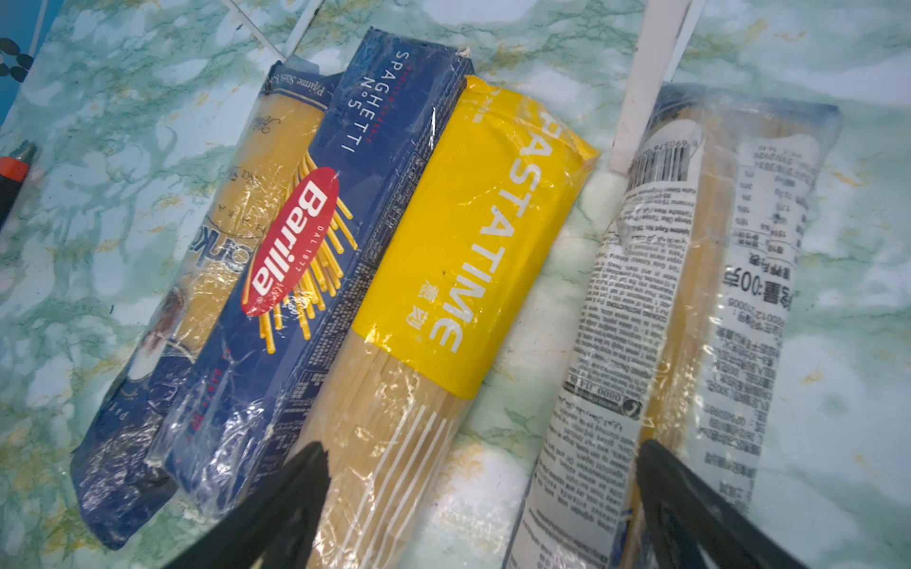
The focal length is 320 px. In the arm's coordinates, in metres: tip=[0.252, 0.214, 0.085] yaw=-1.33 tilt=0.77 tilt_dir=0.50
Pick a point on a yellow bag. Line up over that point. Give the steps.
Yellow bag: pixel (473, 236)
Going straight down, the gripper lands at: (510, 420)
Gap right in the picture: about -0.011 m
Gap up in the picture: about 0.084 m
Picture right, in the arm's axes = (cos(yaw), sin(yaw)) = (cos(-1.33), sin(-1.33)) = (0.238, -0.971)
Picture up, in the arm's axes = (-sin(yaw), cos(yaw)) = (0.971, 0.238)
Move = gap right * picture right + gap up * picture up = -0.011 * (0.238, -0.971) + 0.084 * (0.971, 0.238) = (0.079, 0.031) m
Target = tip + move = (0.252, 0.214) + (0.079, 0.031) = (0.331, 0.245) m
Length of the move = sqrt(0.079^2 + 0.031^2) = 0.085 m
Lined up already (within 0.02 m)? 0.085 >= 0.02, so no
